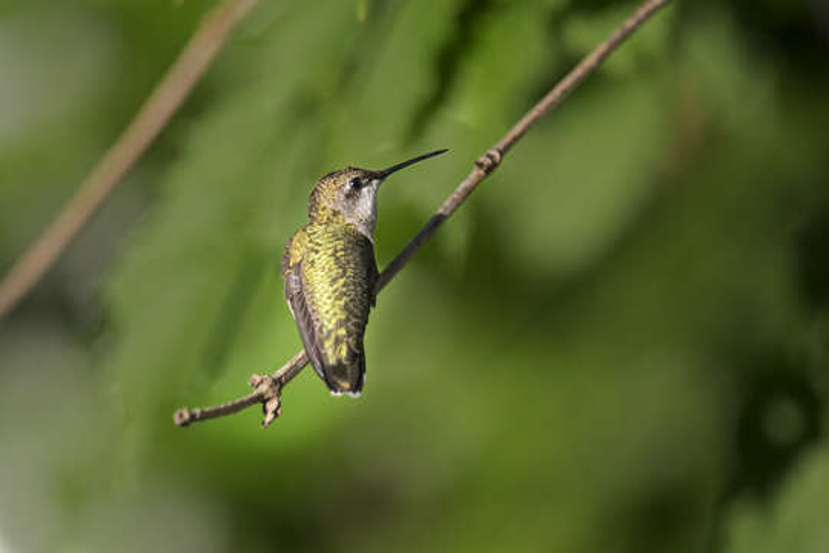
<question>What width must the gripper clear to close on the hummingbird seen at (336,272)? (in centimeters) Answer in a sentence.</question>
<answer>From the image, the width of the hummingbird seen at (336,272) is estimated at 2.6 cm.</answer>
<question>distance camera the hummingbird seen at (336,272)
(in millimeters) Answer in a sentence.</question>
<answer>The range from the camera to the hummingbird seen at (336,272) is 369 mm.</answer>
